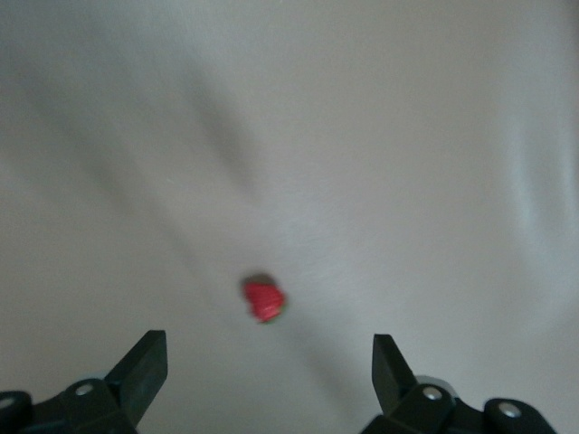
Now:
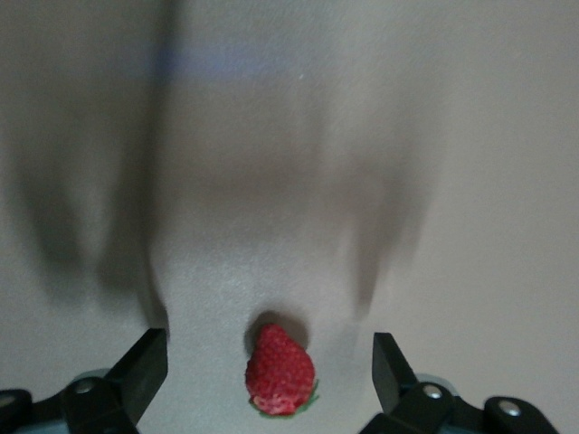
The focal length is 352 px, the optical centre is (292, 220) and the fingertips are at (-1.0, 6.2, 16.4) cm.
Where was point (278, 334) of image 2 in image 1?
[261, 288]
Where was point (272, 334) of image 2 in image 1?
[257, 289]
